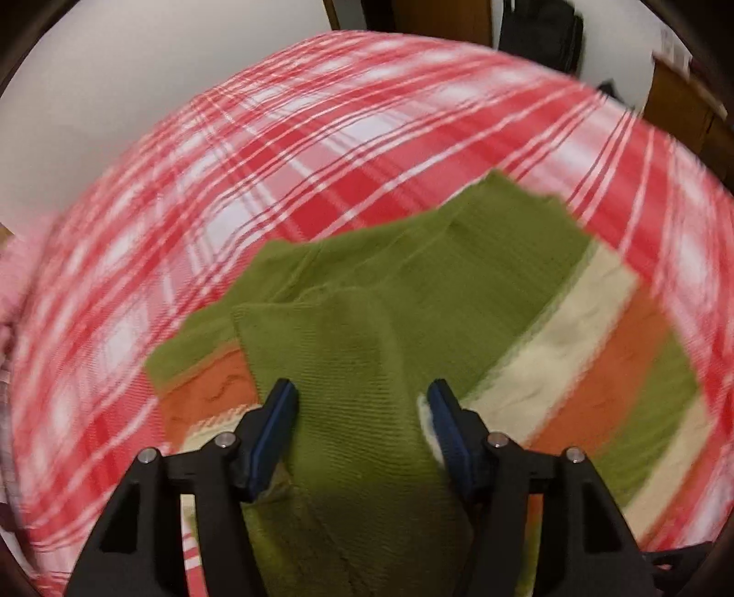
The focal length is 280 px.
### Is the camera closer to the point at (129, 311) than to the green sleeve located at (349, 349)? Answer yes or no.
No

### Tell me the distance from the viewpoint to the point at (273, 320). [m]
From where the picture was taken, the point at (273, 320) is about 0.140 metres away.

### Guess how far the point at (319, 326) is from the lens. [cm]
Along the camera's viewing axis, the point at (319, 326) is 13.2 centimetres out.

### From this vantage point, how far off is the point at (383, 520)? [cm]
The camera sees the point at (383, 520) at a depth of 8.1 centimetres.

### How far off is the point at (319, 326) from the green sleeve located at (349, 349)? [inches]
The distance of the green sleeve located at (349, 349) from the point at (319, 326) is about 0.8 inches.

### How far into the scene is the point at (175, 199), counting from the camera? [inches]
The point at (175, 199) lies at roughly 10.7 inches from the camera.

